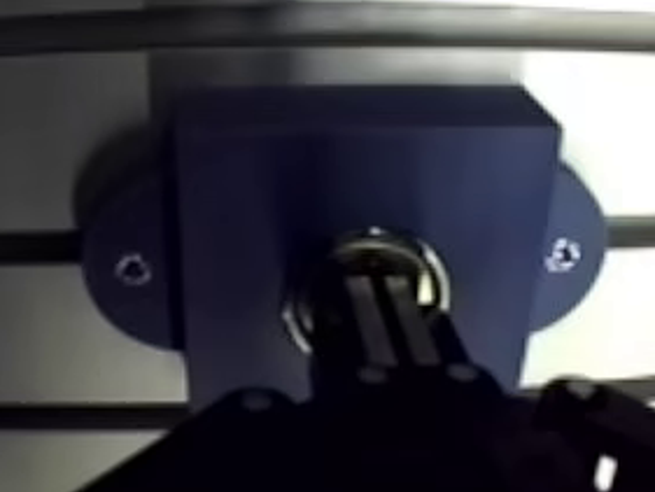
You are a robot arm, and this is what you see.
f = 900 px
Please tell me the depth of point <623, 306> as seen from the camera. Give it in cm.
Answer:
22.3
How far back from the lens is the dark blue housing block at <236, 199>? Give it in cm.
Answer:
16.7
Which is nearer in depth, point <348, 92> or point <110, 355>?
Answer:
point <348, 92>
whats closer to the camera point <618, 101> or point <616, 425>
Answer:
point <616, 425>
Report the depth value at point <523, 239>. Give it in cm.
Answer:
18.0
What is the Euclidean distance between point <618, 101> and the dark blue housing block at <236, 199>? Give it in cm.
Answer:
9.2
